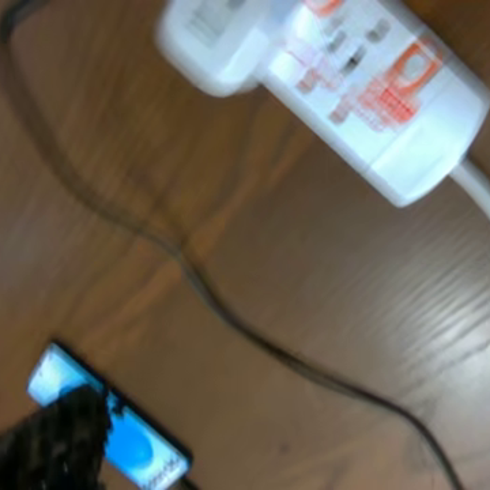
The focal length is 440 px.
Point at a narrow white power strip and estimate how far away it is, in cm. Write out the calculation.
Pixel: (346, 56)
Edges: (388, 198), (474, 75)
Size in pixels = sqrt((474 - 388)^2 + (198 - 75)^2) = 150 px
Real size: about 7.1 cm
Distance = focal length * real size / size in pixels = 440 * 7.1 / 150 = 20.8 cm
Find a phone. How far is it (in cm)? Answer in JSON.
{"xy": [150, 456], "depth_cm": 38.6}
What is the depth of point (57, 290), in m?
0.357
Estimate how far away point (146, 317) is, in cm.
34.1
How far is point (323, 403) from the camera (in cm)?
32.3
